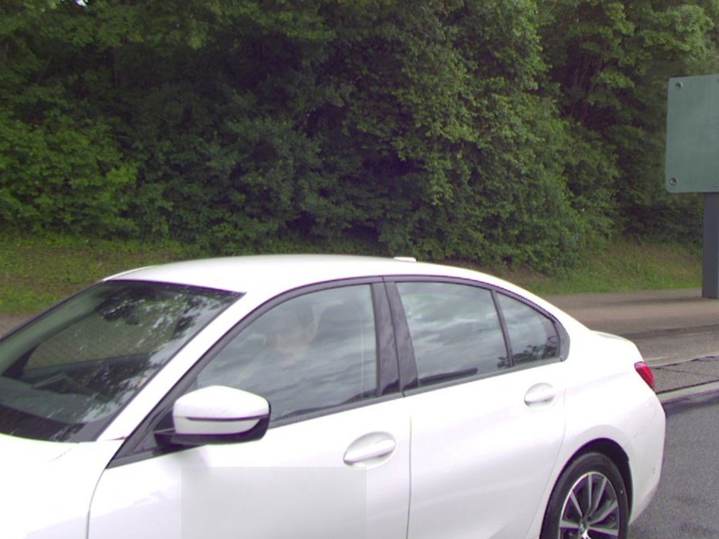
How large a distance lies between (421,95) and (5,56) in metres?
8.83

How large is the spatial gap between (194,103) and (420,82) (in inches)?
203

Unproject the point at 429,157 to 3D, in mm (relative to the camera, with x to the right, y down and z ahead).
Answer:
(1875, -2896, 20543)

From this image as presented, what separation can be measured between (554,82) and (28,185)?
15828mm

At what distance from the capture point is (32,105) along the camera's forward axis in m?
18.6

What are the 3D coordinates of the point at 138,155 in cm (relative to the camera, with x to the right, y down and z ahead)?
(-487, -244, 1698)

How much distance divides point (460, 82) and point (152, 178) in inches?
303

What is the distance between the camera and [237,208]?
1956cm

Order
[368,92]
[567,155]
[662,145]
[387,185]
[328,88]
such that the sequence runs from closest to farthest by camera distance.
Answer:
[328,88] → [368,92] → [387,185] → [567,155] → [662,145]

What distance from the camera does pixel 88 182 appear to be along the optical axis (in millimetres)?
15893

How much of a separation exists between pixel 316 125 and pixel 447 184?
3.56 metres

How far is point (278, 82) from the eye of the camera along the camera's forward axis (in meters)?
16.9

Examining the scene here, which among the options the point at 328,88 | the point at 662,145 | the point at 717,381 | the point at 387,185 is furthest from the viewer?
the point at 662,145

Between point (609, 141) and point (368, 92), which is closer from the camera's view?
point (368, 92)

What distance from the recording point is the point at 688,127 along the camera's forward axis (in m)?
21.9

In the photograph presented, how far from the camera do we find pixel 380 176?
22030 millimetres

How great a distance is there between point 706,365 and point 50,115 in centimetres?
1281

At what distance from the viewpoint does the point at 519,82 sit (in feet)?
67.6

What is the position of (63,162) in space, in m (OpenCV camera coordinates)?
(-5.92, -2.05, 15.37)

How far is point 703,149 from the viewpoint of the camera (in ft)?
70.7

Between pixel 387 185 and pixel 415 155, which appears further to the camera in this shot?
pixel 387 185

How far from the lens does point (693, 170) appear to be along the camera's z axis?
21806mm

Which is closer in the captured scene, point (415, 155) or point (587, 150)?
point (415, 155)
